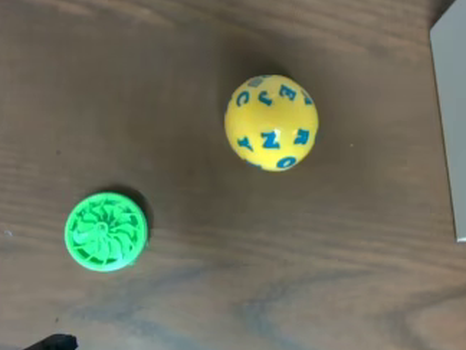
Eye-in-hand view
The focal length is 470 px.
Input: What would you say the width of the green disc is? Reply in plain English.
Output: Maybe 5.2 centimeters.
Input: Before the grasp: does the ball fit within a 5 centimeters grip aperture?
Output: Nope.
